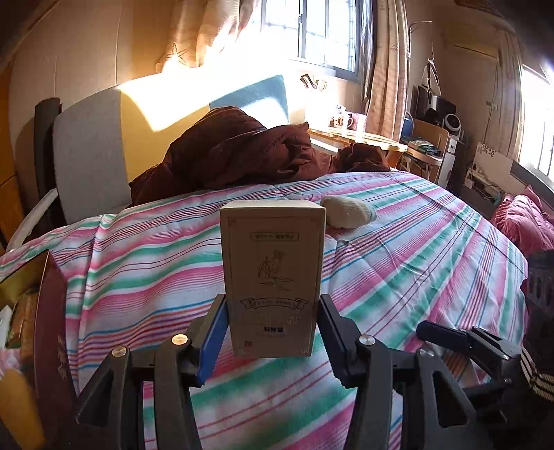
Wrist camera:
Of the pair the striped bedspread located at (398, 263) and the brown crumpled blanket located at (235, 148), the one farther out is the brown crumpled blanket.
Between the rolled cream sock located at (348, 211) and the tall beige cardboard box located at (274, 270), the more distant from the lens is the rolled cream sock.
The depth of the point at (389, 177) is 50.8 cm.
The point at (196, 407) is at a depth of 10.4 cm.
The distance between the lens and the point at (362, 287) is 20.3 cm.
